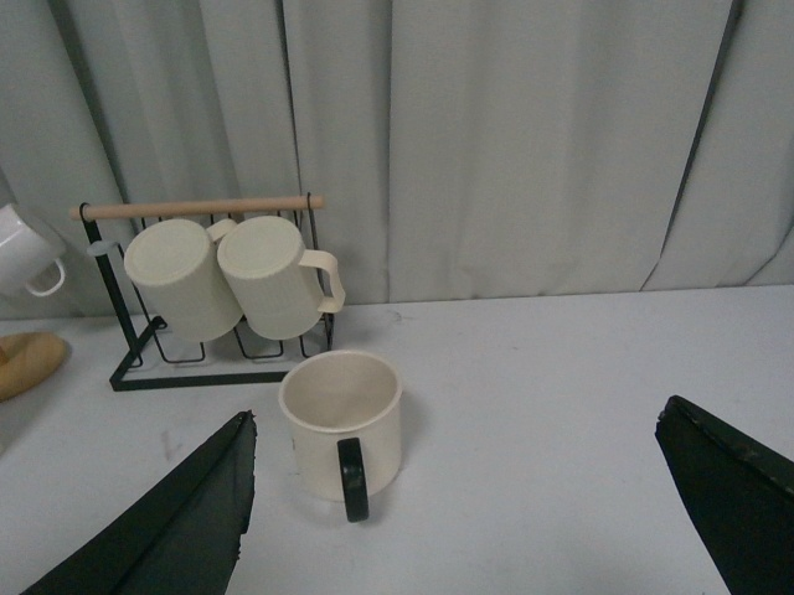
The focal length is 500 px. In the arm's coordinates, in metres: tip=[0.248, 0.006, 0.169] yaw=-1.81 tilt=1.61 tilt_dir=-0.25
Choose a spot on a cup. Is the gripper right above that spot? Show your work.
Cup: at (310, 446)
Where the gripper would land: below the image
Error right in the image ≈ -0.077 m
Error up in the image ≈ 0.187 m
Image right, in the arm's axes = (cos(yaw), sin(yaw)) = (cos(-1.81), sin(-1.81)) = (-0.237, -0.972)
Image up, in the arm's axes = (-sin(yaw), cos(yaw)) = (0.972, -0.237)
Move = error right · image right + error up · image up = -0.077 · (-0.237, -0.972) + 0.187 · (0.972, -0.237) = (0.200, 0.031) m
Target = tip + move = (0.248, 0.006) + (0.200, 0.031) = (0.448, 0.037) m
Distance to move = √(0.200² + 0.031²) = 0.202 m
Lined up (within 0.02 m)? 0.202 ≥ 0.02, so no
